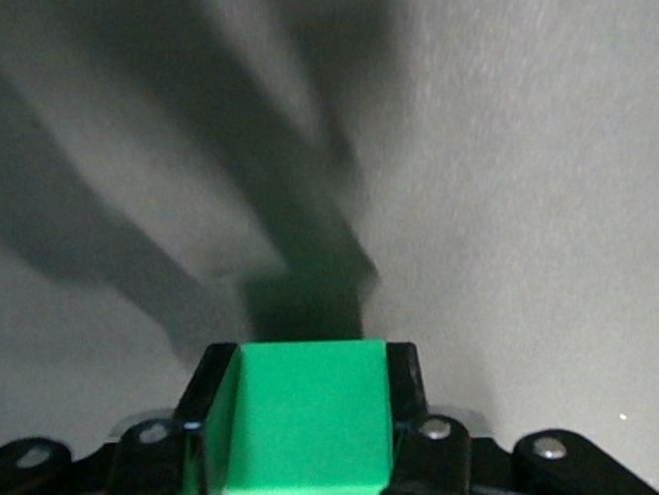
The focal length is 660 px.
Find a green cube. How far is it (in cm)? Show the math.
Location: (312, 455)
Opposite edges: (232, 442), (390, 442)
Apparent size = 390 − 232 = 158 px
Physical size ≈ 3.2 cm
Depth = focal length × physical size ÷ apparent size = 660 × 3.2 ÷ 158 = 13.4 cm
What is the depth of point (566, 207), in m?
0.157
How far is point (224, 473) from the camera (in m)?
0.134
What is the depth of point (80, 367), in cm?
16.8
